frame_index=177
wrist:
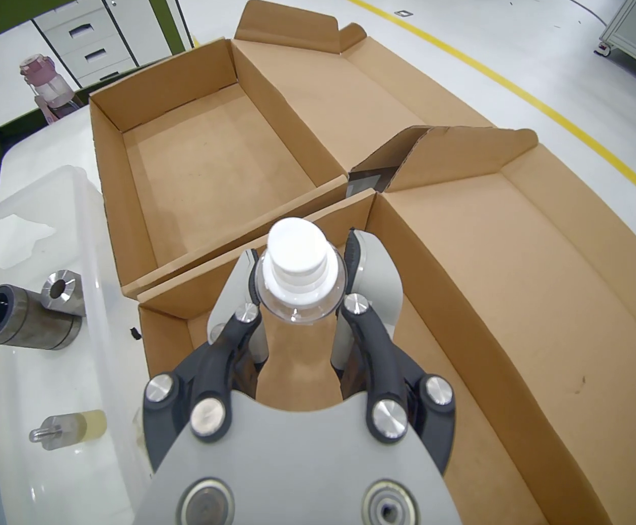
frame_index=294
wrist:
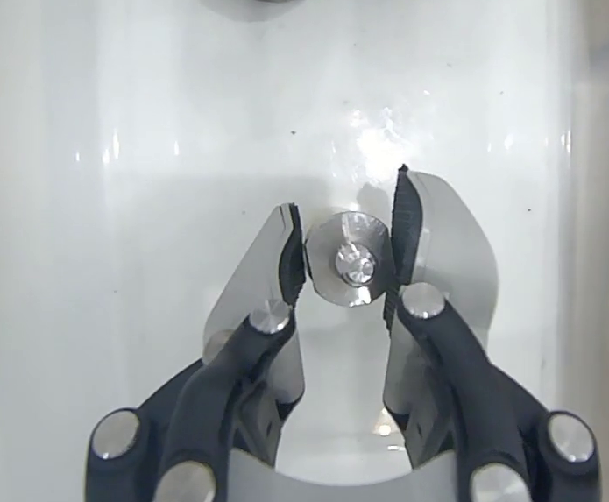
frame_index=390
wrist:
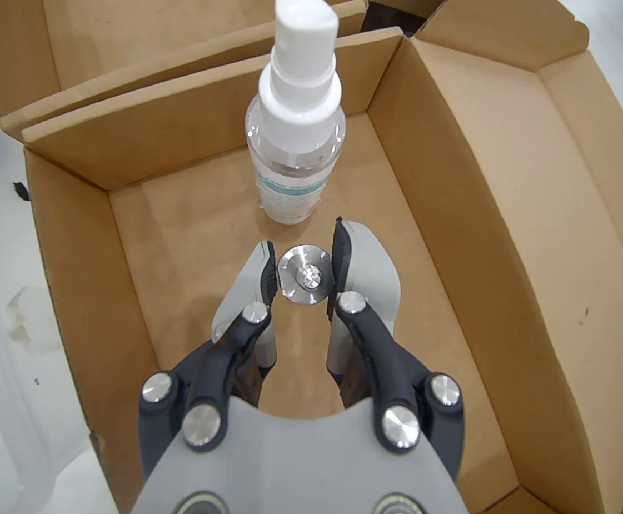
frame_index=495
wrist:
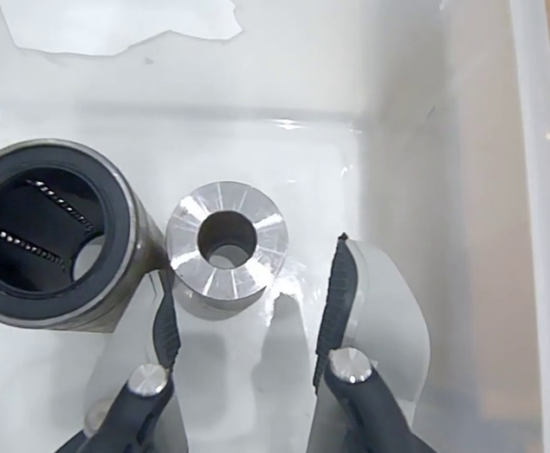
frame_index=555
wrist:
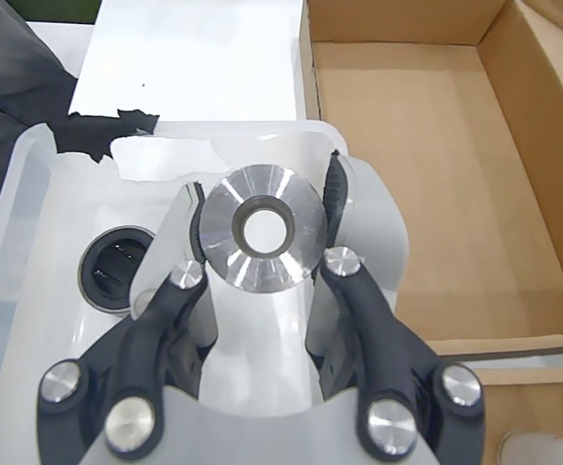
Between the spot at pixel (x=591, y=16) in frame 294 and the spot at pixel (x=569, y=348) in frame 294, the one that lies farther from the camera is the spot at pixel (x=569, y=348) in frame 294.
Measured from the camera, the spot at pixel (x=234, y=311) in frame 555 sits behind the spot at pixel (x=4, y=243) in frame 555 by 8.8 centimeters.
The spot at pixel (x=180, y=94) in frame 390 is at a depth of 12.9 centimeters.
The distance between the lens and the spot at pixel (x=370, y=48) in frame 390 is 14.2 centimeters.
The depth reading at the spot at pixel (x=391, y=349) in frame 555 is 7.4 centimeters.
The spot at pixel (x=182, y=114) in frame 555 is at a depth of 32.6 centimeters.
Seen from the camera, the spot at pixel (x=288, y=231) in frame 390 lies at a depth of 19.0 centimeters.
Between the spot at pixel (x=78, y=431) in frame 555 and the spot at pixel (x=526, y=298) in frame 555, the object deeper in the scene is the spot at pixel (x=526, y=298) in frame 555.
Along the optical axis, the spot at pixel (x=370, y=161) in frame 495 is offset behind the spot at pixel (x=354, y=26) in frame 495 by 4.4 centimeters.
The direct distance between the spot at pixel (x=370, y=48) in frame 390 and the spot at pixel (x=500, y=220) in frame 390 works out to 12.1 centimeters.
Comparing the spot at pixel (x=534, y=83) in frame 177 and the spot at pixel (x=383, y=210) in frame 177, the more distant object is the spot at pixel (x=534, y=83) in frame 177.
